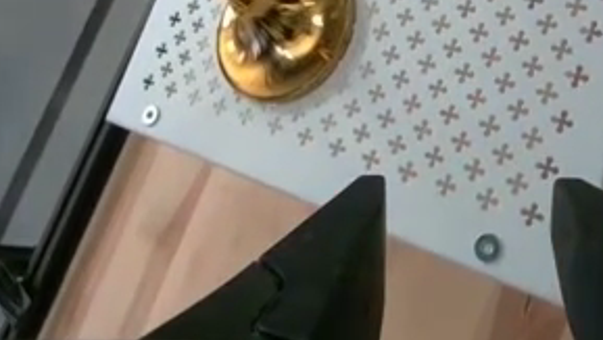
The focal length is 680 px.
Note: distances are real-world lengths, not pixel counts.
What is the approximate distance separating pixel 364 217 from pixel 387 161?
6.16 inches

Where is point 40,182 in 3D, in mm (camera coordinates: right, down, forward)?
(-706, 27, 1999)

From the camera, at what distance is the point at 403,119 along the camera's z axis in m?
0.24

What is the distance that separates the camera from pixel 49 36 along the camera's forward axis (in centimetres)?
212.6

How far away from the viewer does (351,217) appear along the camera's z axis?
8.9 cm

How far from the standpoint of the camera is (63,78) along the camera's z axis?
204.5cm

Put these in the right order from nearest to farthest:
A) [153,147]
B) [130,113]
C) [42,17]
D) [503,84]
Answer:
[503,84]
[130,113]
[153,147]
[42,17]

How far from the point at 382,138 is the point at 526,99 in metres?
0.06

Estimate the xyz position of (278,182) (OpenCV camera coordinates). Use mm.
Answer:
(-8, 4, 269)

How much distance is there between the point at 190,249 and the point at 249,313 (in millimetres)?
435

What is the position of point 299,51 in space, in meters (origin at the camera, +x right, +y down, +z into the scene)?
(0.000, -0.047, 0.264)

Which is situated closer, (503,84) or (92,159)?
(503,84)

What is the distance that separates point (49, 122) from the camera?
80.12 inches

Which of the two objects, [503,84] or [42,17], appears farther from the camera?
[42,17]

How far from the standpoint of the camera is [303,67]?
26.4 centimetres

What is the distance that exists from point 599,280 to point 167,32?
274mm

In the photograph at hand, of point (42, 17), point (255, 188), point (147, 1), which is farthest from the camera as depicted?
point (42, 17)

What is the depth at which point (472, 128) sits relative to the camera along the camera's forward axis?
22.7 centimetres

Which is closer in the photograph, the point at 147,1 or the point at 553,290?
the point at 553,290

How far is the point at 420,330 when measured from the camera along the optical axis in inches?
15.28

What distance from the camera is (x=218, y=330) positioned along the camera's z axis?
64 mm

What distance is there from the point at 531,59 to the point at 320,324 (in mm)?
180

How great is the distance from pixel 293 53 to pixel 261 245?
8.68 inches
